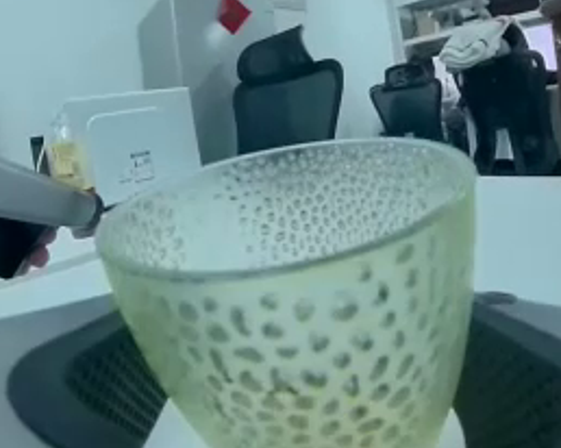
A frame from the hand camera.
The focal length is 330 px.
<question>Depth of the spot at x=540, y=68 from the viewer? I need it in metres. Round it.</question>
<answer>1.08 metres</answer>
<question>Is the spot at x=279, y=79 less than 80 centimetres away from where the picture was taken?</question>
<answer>Nope</answer>
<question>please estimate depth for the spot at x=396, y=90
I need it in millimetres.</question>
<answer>1972 millimetres</answer>
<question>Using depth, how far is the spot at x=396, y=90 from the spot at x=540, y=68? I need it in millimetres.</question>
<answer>999 millimetres</answer>
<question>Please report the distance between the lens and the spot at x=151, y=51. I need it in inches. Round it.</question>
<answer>53 inches</answer>
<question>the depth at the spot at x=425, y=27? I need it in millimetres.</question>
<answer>2589 millimetres</answer>
